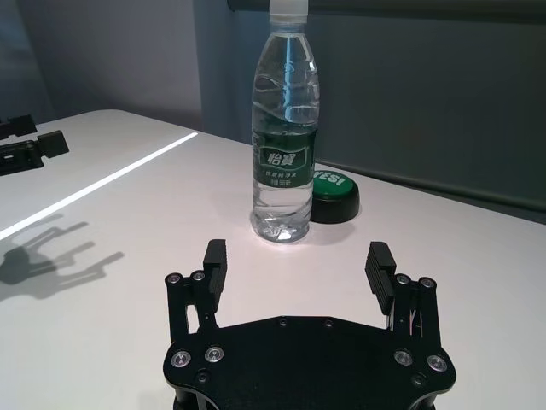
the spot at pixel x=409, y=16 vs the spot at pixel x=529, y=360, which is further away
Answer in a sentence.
Of the spot at pixel x=409, y=16 and the spot at pixel x=529, y=360, the more remote from the camera is the spot at pixel x=409, y=16.
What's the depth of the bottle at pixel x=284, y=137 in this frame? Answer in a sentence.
Measured from the camera, the bottle at pixel x=284, y=137 is 30 cm away.
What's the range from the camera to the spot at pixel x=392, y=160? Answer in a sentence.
In this image, the depth of the spot at pixel x=392, y=160 is roughly 99 cm.
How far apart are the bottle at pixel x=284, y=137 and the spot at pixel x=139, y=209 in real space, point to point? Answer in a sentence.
Taking depth into account, the bottle at pixel x=284, y=137 and the spot at pixel x=139, y=209 are 22 cm apart.
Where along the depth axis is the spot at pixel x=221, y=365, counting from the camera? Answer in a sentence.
The camera is separated from the spot at pixel x=221, y=365 by 10 cm.
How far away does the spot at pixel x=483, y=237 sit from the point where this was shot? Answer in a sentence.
Measured from the camera, the spot at pixel x=483, y=237 is 38 cm away.
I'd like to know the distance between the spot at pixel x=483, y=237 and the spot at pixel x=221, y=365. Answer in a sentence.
In the real scene, the spot at pixel x=483, y=237 and the spot at pixel x=221, y=365 are separated by 38 cm, point to point.
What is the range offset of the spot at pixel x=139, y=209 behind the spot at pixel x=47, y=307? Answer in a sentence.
Along the optical axis, the spot at pixel x=139, y=209 is offset behind the spot at pixel x=47, y=307 by 14 cm.
